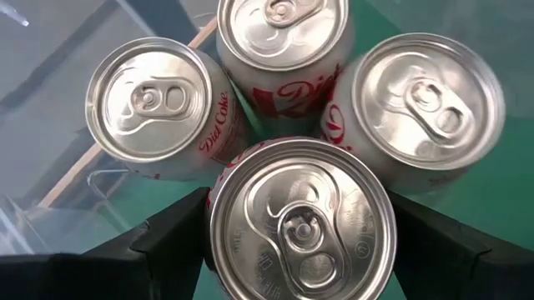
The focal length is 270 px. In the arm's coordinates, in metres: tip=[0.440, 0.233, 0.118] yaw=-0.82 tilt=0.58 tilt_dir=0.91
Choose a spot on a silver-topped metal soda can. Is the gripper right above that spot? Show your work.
Silver-topped metal soda can: at (303, 229)
Going straight down, the gripper lands at: (294, 199)
Error right in the image ≈ 0.002 m
Error up in the image ≈ -0.011 m
Image right, in the arm's axes = (cos(yaw), sin(yaw)) = (cos(-0.82), sin(-0.82)) = (0.682, -0.731)
Image up, in the arm's axes = (-sin(yaw), cos(yaw)) = (0.731, 0.682)
Move = error right · image right + error up · image up = 0.002 · (0.682, -0.731) + (-0.011) · (0.731, 0.682) = (-0.007, -0.009) m
New position = tip + move = (0.440, 0.233) + (-0.007, -0.009) = (0.433, 0.224) m
Length of the move = √((-0.007)² + (-0.009)²) = 0.011 m
Lined up (within 0.02 m)? 0.011 < 0.02, so yes
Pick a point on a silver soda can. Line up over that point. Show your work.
Silver soda can: at (168, 123)
Going straight down, the gripper lands at: (294, 199)
Error right in the image ≈ -0.048 m
Error up in the image ≈ 0.029 m
Image right, in the arm's axes = (cos(yaw), sin(yaw)) = (cos(-0.82), sin(-0.82)) = (0.682, -0.731)
Image up, in the arm's axes = (-sin(yaw), cos(yaw)) = (0.731, 0.682)
Move = error right · image right + error up · image up = -0.048 · (0.682, -0.731) + 0.029 · (0.731, 0.682) = (-0.012, 0.055) m
New position = tip + move = (0.440, 0.233) + (-0.012, 0.055) = (0.428, 0.288) m
Length of the move = √((-0.012)² + 0.055²) = 0.056 m
Lined up already (within 0.02 m)? 0.056 ≥ 0.02, so no
